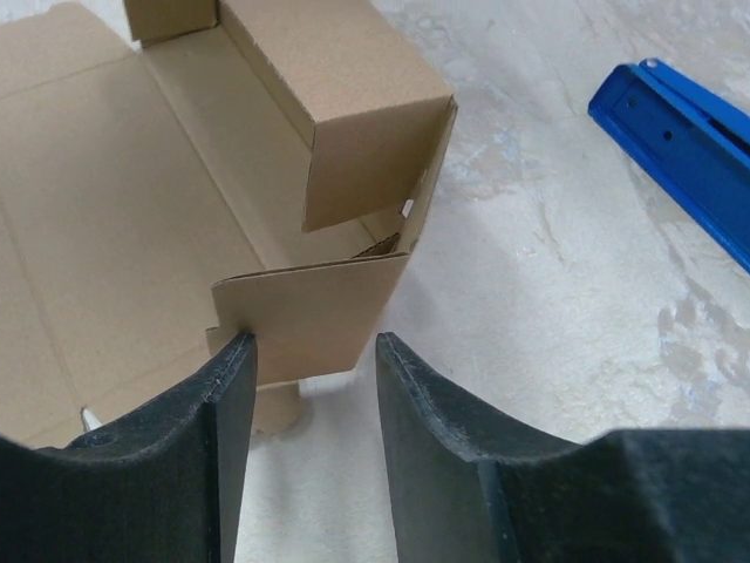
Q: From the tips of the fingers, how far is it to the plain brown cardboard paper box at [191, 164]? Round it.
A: 14 cm
